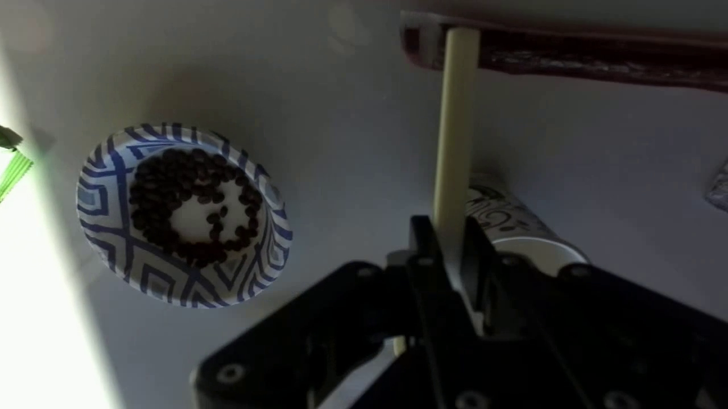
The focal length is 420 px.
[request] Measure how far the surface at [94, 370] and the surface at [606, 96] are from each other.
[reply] Close to 51.3 cm.
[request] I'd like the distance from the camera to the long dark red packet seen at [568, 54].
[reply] Around 25.3 cm.
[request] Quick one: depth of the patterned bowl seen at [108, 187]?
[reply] It's about 28.6 cm away.
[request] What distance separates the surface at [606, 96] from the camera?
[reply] About 27.5 cm.
